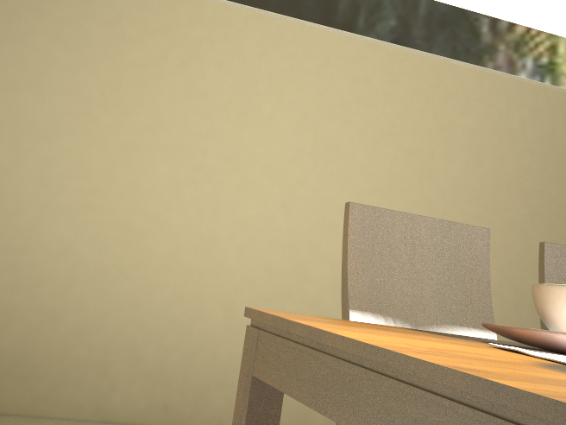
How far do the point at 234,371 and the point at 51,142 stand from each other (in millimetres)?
1485

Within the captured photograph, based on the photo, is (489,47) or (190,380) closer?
(190,380)

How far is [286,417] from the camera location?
407cm

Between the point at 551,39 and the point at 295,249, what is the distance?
2197 millimetres

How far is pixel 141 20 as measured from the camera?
3.85 metres

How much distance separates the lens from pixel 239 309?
400cm

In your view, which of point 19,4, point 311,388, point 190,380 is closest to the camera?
point 311,388

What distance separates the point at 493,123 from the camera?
457 cm

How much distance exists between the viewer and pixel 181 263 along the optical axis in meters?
3.89

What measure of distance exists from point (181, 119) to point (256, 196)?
56 centimetres

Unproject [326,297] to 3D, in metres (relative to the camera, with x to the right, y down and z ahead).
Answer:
(0.24, 0.46, 4.17)

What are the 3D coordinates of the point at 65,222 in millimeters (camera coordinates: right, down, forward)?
(-1064, 48, 3694)

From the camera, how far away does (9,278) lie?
360 centimetres

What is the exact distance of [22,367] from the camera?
142 inches

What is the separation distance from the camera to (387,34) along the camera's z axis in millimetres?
4473

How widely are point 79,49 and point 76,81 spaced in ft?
0.52

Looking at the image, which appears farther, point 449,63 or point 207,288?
point 449,63

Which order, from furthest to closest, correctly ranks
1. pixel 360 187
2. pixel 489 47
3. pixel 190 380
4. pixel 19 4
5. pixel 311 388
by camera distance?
pixel 489 47
pixel 360 187
pixel 190 380
pixel 19 4
pixel 311 388

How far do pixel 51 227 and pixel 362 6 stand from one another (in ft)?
7.06

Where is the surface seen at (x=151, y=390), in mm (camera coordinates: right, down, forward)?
(-663, 893, 3821)

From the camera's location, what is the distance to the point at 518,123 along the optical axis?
4637 mm

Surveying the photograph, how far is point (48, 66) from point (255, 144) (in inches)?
43.9
